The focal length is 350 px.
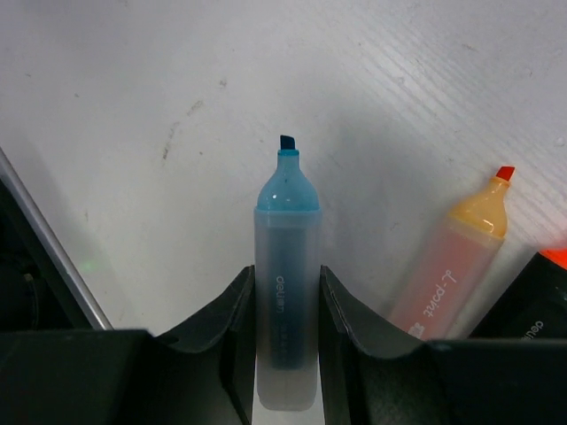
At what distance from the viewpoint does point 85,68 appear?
23.0 centimetres

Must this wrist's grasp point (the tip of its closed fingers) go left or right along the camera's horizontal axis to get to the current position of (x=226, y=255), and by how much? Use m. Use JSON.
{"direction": "left", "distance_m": 0.034}

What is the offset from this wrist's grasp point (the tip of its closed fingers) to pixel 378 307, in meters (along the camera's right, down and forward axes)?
(0.042, 0.024, 0.013)

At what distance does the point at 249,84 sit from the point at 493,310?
154 millimetres

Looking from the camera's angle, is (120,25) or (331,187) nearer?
(331,187)

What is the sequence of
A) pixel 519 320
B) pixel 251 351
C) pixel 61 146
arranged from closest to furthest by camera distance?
1. pixel 251 351
2. pixel 519 320
3. pixel 61 146

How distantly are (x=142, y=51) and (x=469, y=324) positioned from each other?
0.230m

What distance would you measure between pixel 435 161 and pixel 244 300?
0.330ft

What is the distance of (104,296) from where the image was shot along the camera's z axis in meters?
0.236

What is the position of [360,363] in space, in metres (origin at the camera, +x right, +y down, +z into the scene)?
(0.011, 0.024, 0.056)

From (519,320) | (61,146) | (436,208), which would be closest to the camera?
(519,320)

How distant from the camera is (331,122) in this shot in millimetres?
165

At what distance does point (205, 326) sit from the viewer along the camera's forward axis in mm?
83

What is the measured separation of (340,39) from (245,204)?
93mm

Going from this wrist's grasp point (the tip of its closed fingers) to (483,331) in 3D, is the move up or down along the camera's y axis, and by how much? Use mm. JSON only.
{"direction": "down", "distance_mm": 27}

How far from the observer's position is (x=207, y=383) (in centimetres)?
5.2

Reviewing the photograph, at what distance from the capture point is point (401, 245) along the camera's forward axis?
15.6cm

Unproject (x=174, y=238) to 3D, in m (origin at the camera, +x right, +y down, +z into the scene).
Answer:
(-0.070, 0.012, 0.209)

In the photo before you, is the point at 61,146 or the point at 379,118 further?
the point at 61,146

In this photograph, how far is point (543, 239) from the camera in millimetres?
134

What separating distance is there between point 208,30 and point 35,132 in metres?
0.163

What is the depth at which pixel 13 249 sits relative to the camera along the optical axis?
257mm

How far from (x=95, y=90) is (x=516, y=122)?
24.2 centimetres

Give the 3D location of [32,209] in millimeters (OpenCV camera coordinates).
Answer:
(-195, -7, 260)

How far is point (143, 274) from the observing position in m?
0.220

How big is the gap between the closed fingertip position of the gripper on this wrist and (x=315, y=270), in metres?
0.026
